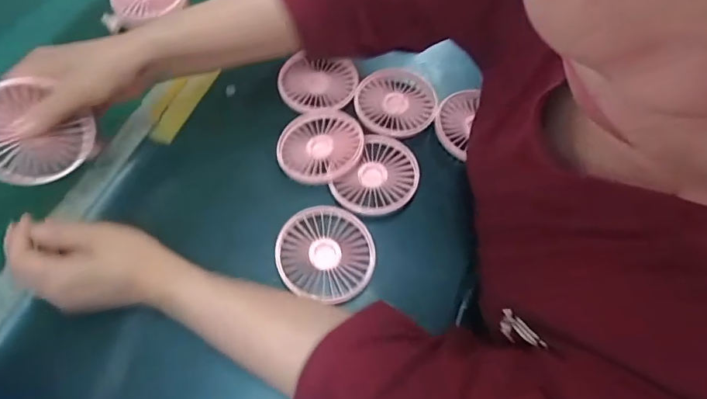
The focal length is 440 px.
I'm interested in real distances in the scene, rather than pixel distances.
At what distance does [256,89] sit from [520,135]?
1.014 ft

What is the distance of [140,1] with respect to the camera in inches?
19.78

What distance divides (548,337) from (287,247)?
23.2 centimetres

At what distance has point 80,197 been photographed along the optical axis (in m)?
0.416

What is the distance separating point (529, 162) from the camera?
28.1 cm

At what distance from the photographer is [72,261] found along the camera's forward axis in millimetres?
331

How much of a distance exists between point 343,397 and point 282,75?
13.42 inches

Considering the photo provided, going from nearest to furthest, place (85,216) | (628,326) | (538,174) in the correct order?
(628,326) < (538,174) < (85,216)

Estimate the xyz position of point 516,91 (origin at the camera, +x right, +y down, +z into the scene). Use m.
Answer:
(0.104, -0.070, 0.296)

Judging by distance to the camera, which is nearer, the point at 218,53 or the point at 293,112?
the point at 218,53

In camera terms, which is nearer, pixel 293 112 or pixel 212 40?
pixel 212 40

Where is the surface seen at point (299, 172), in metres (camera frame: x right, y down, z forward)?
(-0.055, -0.027, 0.437)

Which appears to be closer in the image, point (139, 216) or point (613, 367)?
point (613, 367)

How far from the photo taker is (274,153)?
0.467 m

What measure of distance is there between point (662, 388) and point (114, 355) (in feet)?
1.229

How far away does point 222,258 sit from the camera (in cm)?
41.6

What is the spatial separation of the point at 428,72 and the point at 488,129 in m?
0.210

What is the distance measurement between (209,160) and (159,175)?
0.176 feet

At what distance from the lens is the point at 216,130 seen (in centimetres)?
47.0

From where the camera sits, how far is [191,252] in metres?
0.415

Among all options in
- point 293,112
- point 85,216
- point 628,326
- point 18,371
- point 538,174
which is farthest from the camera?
point 293,112

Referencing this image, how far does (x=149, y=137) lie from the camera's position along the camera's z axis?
0.455 metres

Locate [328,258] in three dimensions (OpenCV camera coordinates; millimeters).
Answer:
(-25, 53, 408)
